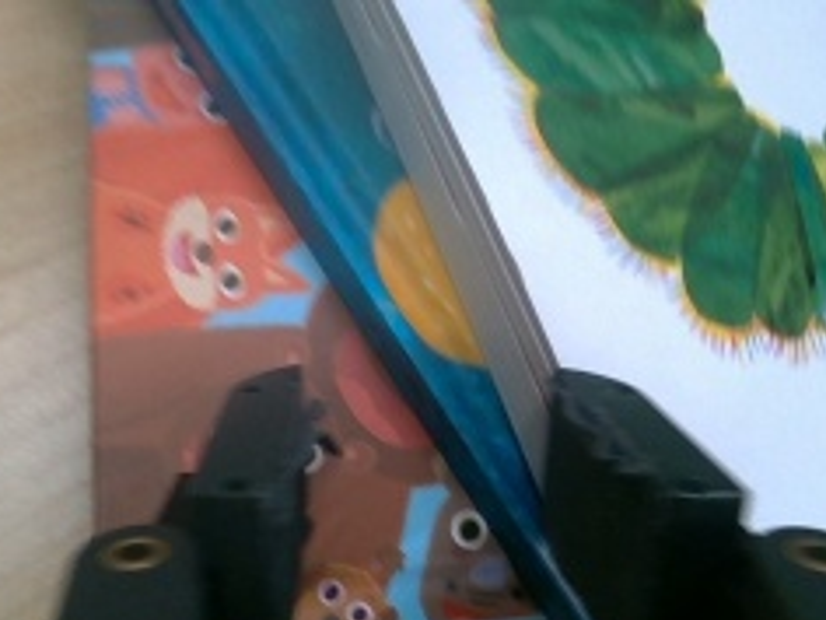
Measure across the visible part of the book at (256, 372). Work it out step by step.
Real size ≈ 4.6 cm
Endpoints: (96, 477), (346, 315)
Size in the image = √((346 − 96)² + (477 − 315)²) = 298 px
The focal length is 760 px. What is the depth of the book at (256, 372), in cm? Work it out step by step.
Distance = focal length × real size / size in the image = 760 × 4.6 / 298 = 11.7 cm
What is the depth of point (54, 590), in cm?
12.0
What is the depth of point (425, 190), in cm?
11.9
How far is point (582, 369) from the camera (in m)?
0.09
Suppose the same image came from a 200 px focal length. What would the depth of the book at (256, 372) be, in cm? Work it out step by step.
Distance = focal length × real size / size in the image = 200 × 4.6 / 298 = 3.1 cm
